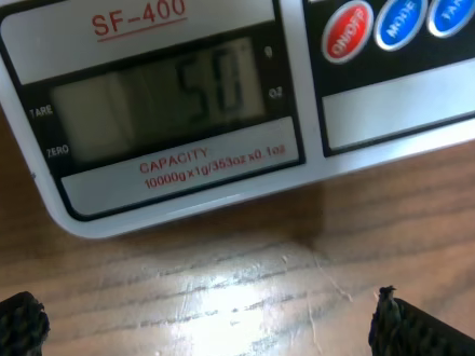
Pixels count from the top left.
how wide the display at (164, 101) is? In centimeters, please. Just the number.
2.0
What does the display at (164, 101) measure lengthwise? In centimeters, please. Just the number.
5.2
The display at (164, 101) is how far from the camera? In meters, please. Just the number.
0.091
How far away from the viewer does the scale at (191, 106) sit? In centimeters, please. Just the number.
9.2
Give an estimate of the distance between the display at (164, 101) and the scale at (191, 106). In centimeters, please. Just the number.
0.7
